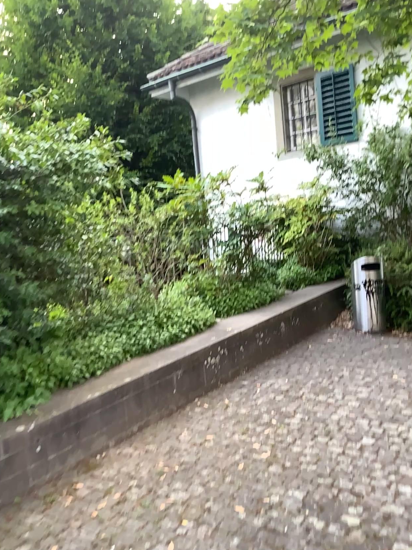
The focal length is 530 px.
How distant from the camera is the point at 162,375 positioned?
4.07m

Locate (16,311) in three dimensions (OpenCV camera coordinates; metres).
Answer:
(-1.17, 0.23, 3.25)

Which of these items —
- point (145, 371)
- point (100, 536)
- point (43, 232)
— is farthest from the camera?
point (145, 371)

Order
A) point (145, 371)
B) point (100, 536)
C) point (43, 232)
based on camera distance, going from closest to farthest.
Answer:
point (100, 536) < point (43, 232) < point (145, 371)

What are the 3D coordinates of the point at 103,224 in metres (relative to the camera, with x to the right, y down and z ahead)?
(-0.81, -0.39, 4.14)

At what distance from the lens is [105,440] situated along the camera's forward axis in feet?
11.5

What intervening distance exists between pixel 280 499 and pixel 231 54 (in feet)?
9.80

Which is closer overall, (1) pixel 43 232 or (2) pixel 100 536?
(2) pixel 100 536

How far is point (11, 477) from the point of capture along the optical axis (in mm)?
2877

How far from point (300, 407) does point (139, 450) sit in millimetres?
1294

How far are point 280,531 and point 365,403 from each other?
180 centimetres

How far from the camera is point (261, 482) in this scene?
2.93m

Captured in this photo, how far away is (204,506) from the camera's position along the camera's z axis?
2705 millimetres

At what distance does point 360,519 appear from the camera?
250 cm

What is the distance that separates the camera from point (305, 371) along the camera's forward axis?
4868mm

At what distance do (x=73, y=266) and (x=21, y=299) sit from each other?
1.75 feet

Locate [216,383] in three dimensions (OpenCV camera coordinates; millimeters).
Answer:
(96, 968, 4711)

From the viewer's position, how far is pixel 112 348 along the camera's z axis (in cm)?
415

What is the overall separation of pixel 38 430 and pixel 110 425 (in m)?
0.59

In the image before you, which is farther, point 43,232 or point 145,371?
point 145,371

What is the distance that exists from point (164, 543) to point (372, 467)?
1.30 m

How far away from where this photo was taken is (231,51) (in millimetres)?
3853
